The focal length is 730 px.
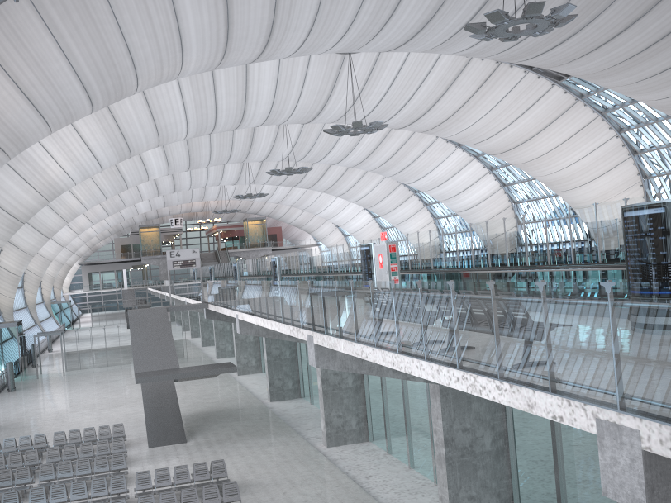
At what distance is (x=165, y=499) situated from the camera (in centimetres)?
1843

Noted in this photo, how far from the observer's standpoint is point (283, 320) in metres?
18.0

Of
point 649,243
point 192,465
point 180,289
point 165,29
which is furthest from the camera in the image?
point 180,289

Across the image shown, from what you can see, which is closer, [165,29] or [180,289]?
[165,29]

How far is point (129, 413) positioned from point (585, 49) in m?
28.8

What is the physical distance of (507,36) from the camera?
2757cm

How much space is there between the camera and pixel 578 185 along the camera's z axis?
57.9 meters

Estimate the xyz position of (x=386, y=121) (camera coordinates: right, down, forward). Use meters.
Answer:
(3.77, -9.73, 54.89)

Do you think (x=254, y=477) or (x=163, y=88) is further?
(x=163, y=88)

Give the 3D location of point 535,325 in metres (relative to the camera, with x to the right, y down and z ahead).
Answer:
(1.92, 0.71, 7.09)

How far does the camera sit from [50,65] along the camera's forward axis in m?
26.8

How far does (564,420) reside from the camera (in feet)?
22.2

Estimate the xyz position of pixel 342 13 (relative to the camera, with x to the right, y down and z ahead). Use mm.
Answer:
(294, -10248, 31695)

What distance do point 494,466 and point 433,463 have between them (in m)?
4.45

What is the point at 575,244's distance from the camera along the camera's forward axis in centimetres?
1681

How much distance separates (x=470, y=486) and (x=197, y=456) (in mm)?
12235

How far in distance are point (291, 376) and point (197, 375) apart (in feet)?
32.9

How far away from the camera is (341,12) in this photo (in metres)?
31.6

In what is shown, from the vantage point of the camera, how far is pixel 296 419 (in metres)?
30.8

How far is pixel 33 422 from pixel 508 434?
25.7 metres

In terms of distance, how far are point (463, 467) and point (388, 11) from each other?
879 inches

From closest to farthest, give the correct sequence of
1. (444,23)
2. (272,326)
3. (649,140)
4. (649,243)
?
1. (649,243)
2. (272,326)
3. (444,23)
4. (649,140)

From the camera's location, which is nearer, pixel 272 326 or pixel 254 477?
pixel 272 326
